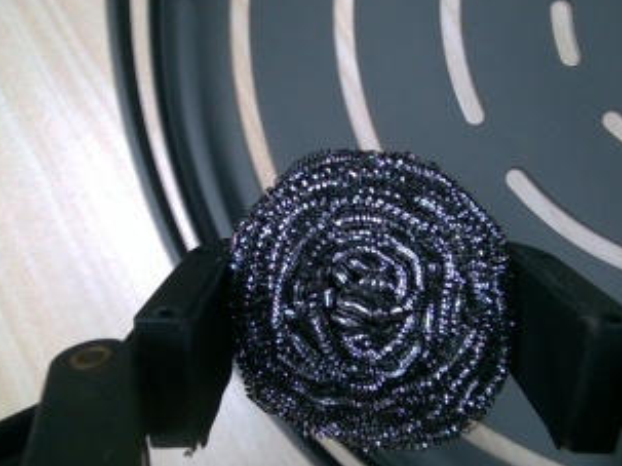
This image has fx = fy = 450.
Find a scourer. Give the pixel, then the depth in inches. Answer: (370,298), 3.2 inches
how far apart the spot at pixel (150,97) and the spot at pixel (384,99)
Report lengths in inches. Digits only. Answer: 3.6
